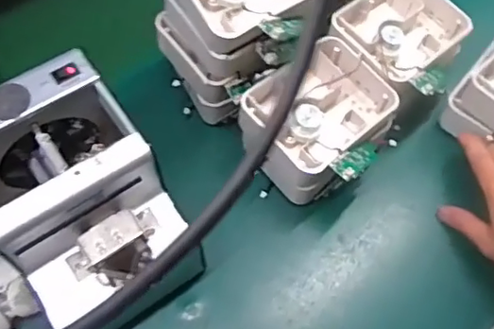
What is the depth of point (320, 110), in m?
0.528
